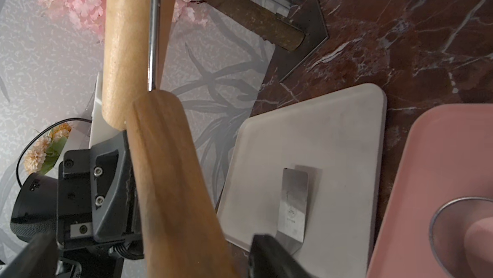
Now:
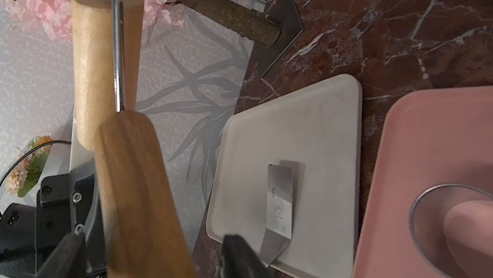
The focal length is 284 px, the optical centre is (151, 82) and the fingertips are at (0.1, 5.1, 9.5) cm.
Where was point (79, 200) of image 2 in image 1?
[100, 174]
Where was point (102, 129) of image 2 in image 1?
[135, 106]
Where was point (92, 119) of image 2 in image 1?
[119, 97]
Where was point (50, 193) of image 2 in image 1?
[72, 166]
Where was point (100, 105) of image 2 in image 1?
[128, 85]
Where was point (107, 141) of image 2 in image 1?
[142, 116]
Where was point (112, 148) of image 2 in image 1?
[146, 123]
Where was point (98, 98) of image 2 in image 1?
[127, 77]
